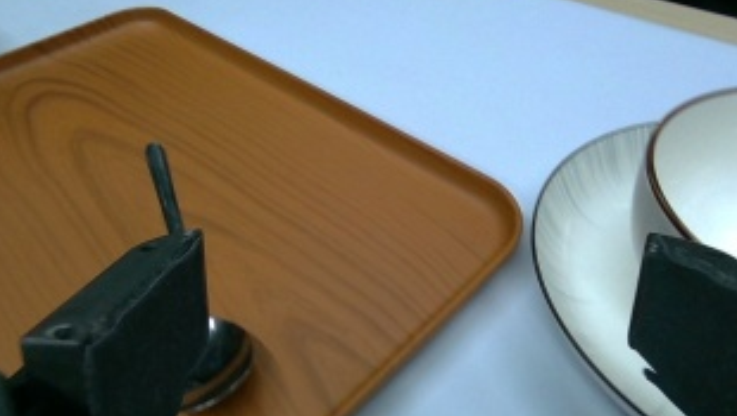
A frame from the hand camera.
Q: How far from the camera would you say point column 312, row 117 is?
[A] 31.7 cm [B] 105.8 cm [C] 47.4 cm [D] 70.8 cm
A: [A] 31.7 cm
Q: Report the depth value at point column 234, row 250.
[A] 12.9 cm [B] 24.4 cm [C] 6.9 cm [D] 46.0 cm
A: [B] 24.4 cm
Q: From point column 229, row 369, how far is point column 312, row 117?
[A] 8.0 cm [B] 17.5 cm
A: [B] 17.5 cm
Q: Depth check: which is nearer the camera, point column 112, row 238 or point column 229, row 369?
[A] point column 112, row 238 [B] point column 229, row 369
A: [B] point column 229, row 369
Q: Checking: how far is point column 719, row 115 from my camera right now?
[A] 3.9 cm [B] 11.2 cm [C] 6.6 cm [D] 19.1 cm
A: [D] 19.1 cm
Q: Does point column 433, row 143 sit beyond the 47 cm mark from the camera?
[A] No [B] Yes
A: [A] No
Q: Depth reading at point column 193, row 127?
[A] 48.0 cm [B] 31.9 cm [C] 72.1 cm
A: [B] 31.9 cm
